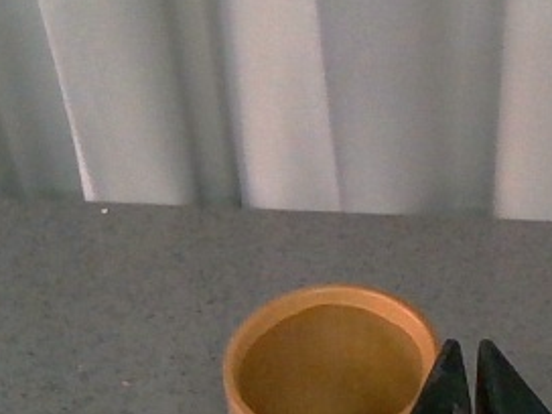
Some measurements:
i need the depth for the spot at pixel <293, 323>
about 33.0 centimeters
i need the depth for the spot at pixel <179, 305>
about 53.8 centimeters
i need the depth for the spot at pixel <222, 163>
about 65.2 centimeters
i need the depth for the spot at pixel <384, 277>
about 54.3 centimeters
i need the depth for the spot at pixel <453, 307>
about 51.2 centimeters
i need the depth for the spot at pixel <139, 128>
about 60.5 centimeters
